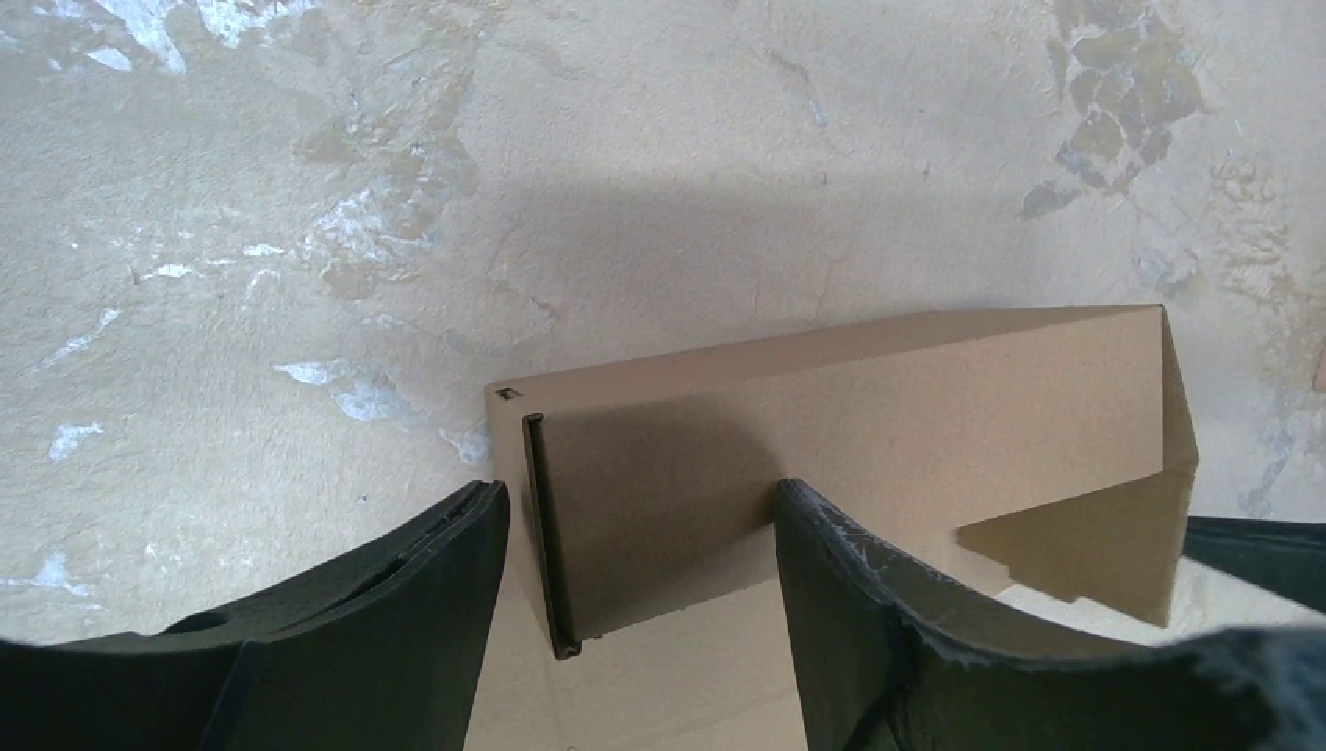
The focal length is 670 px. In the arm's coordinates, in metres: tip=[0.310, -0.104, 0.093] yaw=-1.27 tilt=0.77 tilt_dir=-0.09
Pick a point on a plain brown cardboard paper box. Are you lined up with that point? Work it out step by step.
Plain brown cardboard paper box: at (987, 426)
Going straight down, the gripper lands at: (637, 495)
Error right in the picture: about 0.088 m
Error up in the picture: about 0.011 m
Picture right, in the arm's axes = (cos(yaw), sin(yaw)) = (cos(-1.27), sin(-1.27)) = (0.296, -0.955)
Picture up, in the arm's axes = (-sin(yaw), cos(yaw)) = (0.955, 0.296)
Move = error right * picture right + error up * picture up = 0.088 * (0.296, -0.955) + 0.011 * (0.955, 0.296) = (0.037, -0.081) m
New position = tip + move = (0.310, -0.104) + (0.037, -0.081) = (0.347, -0.185) m
Length of the move = sqrt(0.037^2 + (-0.081)^2) = 0.089 m
Lined up (within 0.02 m)? 0.089 >= 0.02, so no
